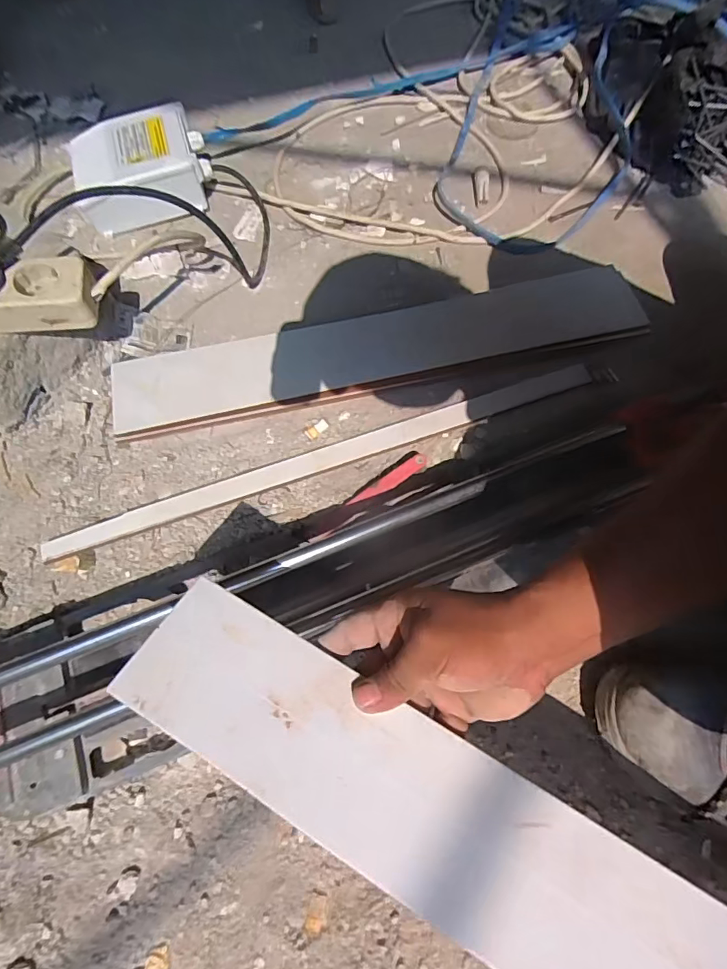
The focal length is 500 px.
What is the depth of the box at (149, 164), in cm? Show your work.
Edges: (74, 189), (196, 154)
Real span: about 17.4 cm
Span in the image = sqrt((196 - 74)^2 + (189 - 154)^2) = 127 px
Distance from the camera = focal length * real span / span in the image = 500 * 17.4 / 127 = 68.5 cm
